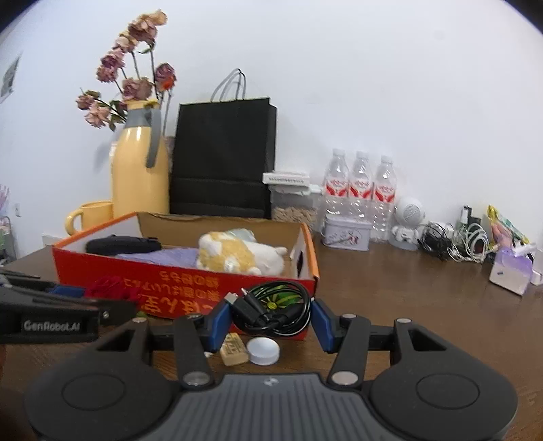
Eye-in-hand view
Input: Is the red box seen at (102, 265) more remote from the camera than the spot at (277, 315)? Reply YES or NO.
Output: YES.
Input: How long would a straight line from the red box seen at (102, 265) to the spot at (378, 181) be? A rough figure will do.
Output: 61 cm.
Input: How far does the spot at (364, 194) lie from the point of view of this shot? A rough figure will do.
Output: 59 cm.
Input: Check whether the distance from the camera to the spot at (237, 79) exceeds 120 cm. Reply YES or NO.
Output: NO.
